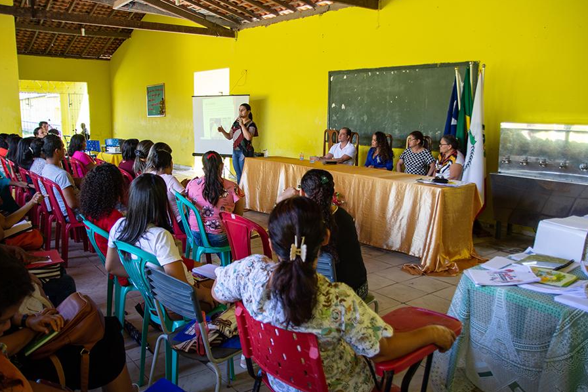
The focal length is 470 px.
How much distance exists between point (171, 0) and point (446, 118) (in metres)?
5.95

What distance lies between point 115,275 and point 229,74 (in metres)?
7.54

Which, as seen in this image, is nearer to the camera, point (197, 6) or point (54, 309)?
point (54, 309)

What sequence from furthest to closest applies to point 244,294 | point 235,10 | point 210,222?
point 235,10, point 210,222, point 244,294

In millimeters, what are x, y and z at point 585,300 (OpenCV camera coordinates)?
(1062, 382, 1717)

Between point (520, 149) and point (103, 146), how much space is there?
34.5 ft

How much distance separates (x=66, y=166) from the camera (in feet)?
16.5

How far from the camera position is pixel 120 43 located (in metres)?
13.0

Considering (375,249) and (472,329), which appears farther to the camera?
(375,249)

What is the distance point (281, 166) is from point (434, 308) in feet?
9.54

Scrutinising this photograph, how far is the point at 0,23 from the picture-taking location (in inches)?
301

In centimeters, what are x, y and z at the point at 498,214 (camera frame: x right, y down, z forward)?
(212, 19, 488)

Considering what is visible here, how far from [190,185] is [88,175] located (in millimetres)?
808

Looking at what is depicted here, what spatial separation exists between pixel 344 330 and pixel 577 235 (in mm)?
1590

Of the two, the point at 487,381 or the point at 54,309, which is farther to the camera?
the point at 487,381

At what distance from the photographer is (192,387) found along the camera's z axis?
220cm

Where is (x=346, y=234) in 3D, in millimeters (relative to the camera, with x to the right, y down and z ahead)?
(256, 188, 2320)

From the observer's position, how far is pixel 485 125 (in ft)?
17.7

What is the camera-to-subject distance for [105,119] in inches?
548

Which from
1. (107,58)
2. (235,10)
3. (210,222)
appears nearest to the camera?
(210,222)

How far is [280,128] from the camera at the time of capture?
27.5 feet

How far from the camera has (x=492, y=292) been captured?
1.91m

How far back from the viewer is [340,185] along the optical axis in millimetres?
4772
